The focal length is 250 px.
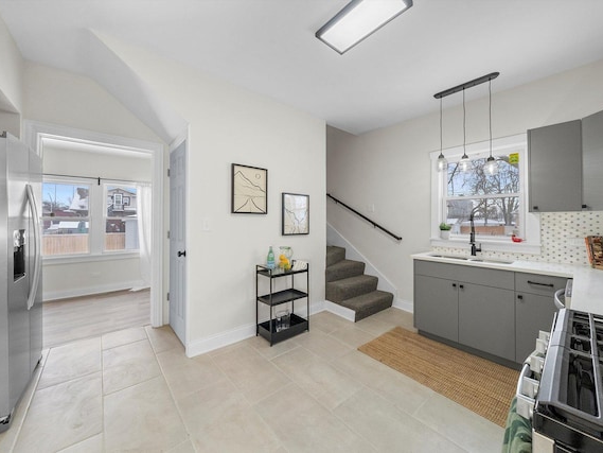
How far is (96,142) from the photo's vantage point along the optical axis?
2.80 m

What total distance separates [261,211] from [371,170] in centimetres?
211

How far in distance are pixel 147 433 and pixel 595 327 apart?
2.33m

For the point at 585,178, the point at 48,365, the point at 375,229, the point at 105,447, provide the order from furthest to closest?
the point at 375,229 → the point at 48,365 → the point at 585,178 → the point at 105,447

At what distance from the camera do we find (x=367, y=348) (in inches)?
101

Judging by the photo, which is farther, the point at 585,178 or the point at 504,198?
the point at 504,198

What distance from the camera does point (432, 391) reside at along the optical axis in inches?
75.6

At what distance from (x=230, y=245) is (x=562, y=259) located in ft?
10.9

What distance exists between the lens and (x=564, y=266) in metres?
2.23

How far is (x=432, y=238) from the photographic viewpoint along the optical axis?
333 centimetres

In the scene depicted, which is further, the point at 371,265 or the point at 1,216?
the point at 371,265

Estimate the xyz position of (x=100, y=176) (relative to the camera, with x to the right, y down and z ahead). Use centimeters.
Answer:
(-366, -91, 479)

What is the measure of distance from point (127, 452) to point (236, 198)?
2063mm

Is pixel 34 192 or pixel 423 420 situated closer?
pixel 423 420

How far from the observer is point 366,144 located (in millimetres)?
4203

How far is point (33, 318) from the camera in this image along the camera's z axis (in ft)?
6.94

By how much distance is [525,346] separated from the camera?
211 cm

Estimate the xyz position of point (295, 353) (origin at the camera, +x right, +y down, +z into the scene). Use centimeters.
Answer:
(-6, 125, 250)

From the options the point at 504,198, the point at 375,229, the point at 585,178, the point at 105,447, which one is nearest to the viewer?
the point at 105,447

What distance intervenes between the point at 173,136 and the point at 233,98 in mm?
829

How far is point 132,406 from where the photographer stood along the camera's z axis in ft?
6.01

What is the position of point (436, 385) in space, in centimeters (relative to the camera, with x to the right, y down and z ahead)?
(108, 127, 199)

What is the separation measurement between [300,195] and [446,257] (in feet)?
6.25
